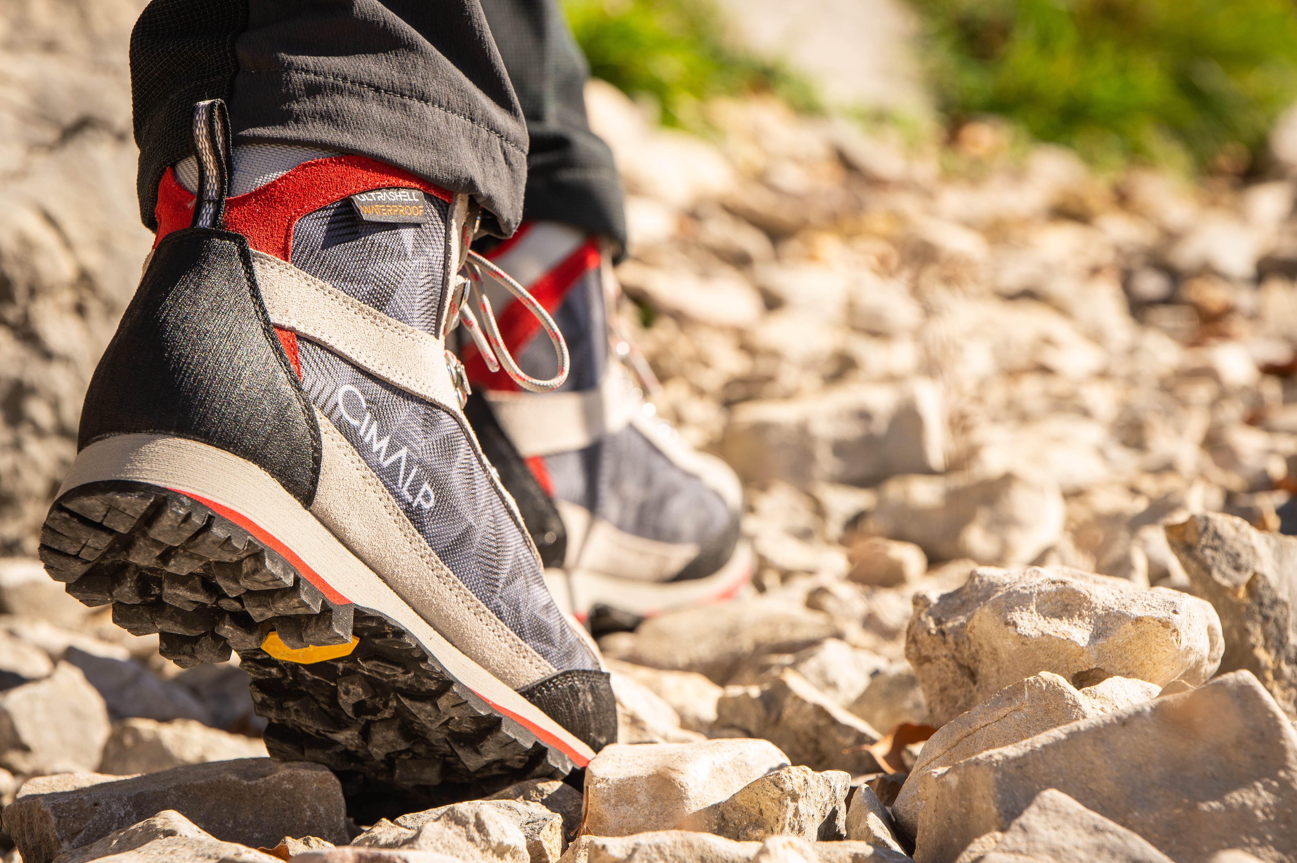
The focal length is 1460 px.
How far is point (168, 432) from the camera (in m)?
0.524
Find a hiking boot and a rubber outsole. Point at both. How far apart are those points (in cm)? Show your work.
Hiking boot: pixel (320, 486), depth ~ 56.2 cm
Rubber outsole: pixel (261, 597), depth ~ 53.6 cm
Offset across the image ~ 4.3 cm
Depth offset = 56.2 - 53.6 = 2.6 cm
Total distance = sqrt(offset across the image**2 + depth offset**2) = sqrt(4.3**2 + 2.6**2) = 5.0 cm
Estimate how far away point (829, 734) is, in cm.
64.6
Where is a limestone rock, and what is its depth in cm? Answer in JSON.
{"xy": [1053, 634], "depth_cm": 57.9}
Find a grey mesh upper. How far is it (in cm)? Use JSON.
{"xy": [420, 425], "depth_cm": 60.8}
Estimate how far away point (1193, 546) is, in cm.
64.9
